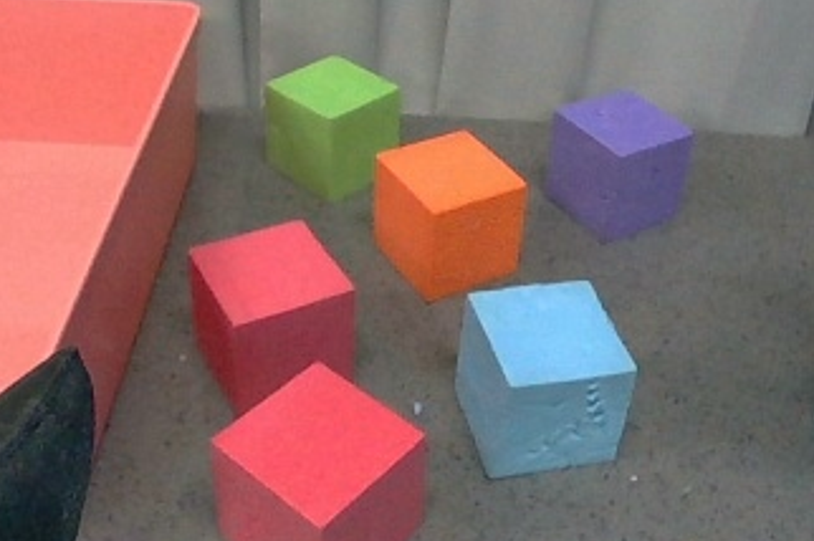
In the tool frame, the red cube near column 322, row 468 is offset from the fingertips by 2 inches to the left, 8 inches down and 8 inches forward.
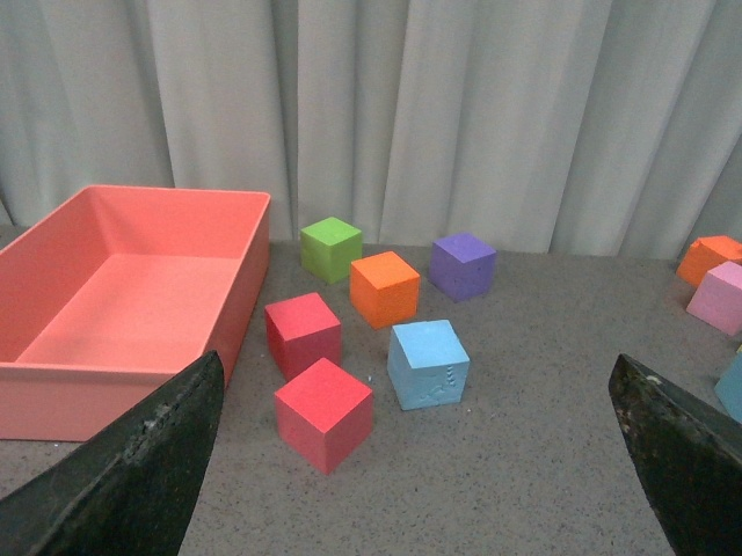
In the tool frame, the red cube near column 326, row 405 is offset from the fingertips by 2 inches to the left, 8 inches down and 8 inches forward.
